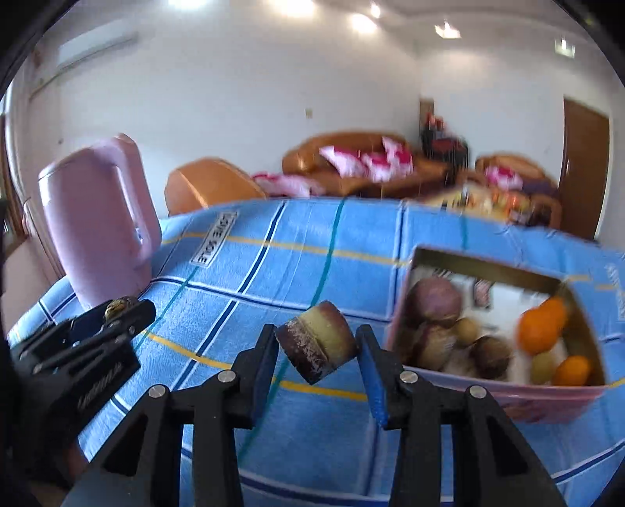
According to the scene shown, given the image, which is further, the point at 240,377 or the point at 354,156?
the point at 354,156

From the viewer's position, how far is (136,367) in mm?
95

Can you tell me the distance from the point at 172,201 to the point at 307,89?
73.63 inches

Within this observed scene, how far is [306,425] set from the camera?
13.6 cm

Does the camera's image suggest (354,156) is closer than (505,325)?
No

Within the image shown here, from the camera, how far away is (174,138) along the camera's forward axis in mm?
1579

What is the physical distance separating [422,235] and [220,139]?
7.178 ft

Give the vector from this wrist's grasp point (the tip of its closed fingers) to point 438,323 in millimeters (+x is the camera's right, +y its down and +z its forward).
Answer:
(94, 6, 36)

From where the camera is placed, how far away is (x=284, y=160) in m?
2.29

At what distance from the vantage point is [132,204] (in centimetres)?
23.8

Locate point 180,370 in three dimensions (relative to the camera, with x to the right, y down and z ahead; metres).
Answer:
(-0.117, 0.088, 0.172)

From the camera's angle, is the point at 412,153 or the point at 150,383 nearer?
the point at 150,383

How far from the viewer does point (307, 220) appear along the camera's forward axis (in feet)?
1.00

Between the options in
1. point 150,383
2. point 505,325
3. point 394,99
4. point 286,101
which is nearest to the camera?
point 150,383

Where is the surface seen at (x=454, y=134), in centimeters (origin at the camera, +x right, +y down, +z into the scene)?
(228.5, -221.5, 301.2)

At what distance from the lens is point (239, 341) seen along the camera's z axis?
0.20 metres

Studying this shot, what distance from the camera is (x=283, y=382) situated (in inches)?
6.57

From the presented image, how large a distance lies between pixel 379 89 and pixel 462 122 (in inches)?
60.97

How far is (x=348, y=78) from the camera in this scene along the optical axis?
228.7cm

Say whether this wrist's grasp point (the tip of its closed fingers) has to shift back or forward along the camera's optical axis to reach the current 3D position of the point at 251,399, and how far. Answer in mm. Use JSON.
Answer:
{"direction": "back", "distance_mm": 59}

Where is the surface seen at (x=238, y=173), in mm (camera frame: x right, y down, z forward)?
(-361, -449, 1033)

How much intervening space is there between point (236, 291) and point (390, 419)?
0.23 m

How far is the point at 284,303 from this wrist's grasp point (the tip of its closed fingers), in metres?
0.12

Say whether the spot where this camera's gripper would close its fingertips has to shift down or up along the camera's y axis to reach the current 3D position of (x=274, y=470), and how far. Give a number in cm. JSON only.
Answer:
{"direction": "down", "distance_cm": 8.8}

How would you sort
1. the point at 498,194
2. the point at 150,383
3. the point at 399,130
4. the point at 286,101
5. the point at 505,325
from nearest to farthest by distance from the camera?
the point at 150,383
the point at 505,325
the point at 498,194
the point at 286,101
the point at 399,130

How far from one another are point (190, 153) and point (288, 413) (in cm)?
222.3

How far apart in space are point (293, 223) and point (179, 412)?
0.876ft
